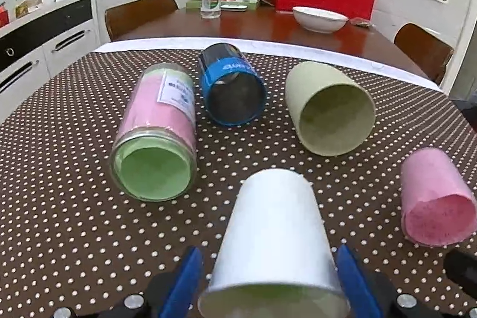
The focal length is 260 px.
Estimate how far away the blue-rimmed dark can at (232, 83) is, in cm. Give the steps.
Actual size ≈ 6.1 cm
Opposite edges: (200, 92), (259, 76)
Size in the image = √((259 - 200)² + (92 - 76)²) = 61 px
Distance = focal length × actual size / size in the image = 260 × 6.1 / 61 = 26.0 cm
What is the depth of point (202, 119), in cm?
28.5
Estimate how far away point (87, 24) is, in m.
1.019
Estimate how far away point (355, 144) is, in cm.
25.3
